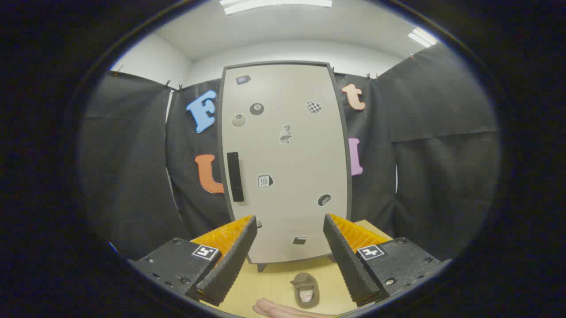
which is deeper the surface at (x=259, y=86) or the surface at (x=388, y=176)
the surface at (x=388, y=176)
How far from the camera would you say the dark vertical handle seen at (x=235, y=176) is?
around 37.5 centimeters
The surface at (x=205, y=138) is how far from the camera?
around 91.2 centimeters
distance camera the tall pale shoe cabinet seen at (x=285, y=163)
around 40.0 centimeters
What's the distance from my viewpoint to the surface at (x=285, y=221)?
around 39.7 centimeters
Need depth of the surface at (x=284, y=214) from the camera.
around 39.7 centimeters
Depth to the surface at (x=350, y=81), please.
around 84.5 centimeters
